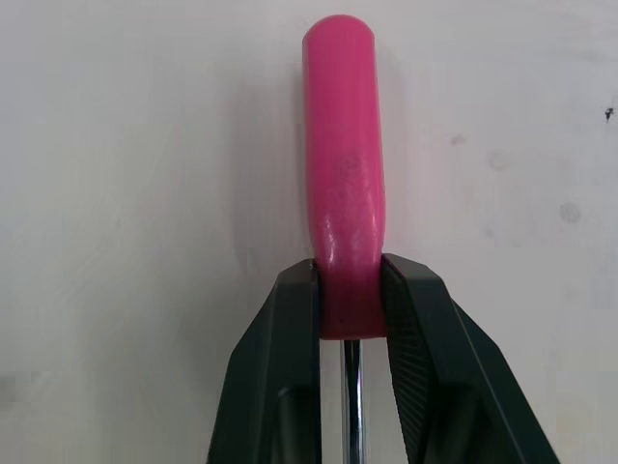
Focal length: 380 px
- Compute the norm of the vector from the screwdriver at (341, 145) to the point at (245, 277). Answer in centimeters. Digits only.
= 5
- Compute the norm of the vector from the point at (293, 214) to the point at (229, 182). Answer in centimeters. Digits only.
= 2
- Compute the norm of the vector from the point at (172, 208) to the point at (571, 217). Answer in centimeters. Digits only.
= 13
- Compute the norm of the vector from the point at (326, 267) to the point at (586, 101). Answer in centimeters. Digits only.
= 11
